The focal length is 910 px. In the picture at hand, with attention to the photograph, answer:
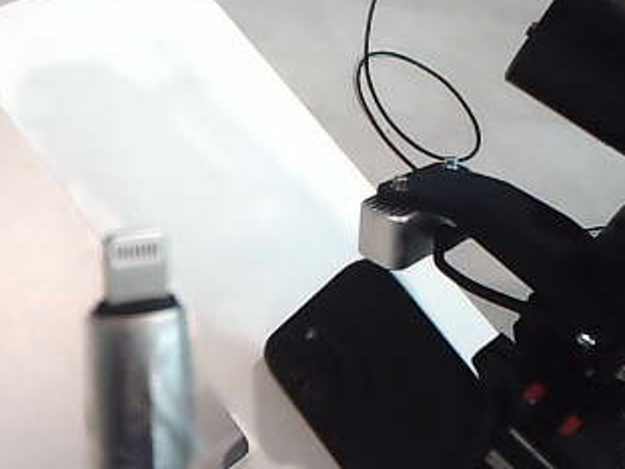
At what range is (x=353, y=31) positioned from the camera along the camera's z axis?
6.218 feet

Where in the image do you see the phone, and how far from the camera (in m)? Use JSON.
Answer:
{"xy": [437, 449], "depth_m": 0.384}

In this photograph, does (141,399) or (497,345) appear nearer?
(141,399)

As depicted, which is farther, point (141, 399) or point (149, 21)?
point (149, 21)

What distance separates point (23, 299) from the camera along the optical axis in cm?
35.8

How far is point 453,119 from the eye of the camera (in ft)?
6.18

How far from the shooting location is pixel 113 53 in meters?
0.49

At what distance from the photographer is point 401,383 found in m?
0.39

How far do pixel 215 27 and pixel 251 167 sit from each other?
10.9cm

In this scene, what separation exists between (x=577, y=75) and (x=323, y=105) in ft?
4.71

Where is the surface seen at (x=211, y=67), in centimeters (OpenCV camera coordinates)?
(-5.9, -9.8, 52.7)

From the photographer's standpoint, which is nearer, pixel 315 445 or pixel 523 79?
pixel 523 79

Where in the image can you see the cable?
(139, 339)

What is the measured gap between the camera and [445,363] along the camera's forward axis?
1.235ft

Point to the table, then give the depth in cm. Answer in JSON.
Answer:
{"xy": [175, 103], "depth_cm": 49.5}

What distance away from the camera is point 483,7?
2.23m

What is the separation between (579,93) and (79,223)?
21.6cm

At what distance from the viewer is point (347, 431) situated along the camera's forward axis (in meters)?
0.40

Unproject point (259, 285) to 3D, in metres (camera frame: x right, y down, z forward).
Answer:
(-0.026, 0.025, 0.452)

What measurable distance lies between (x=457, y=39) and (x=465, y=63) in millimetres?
75
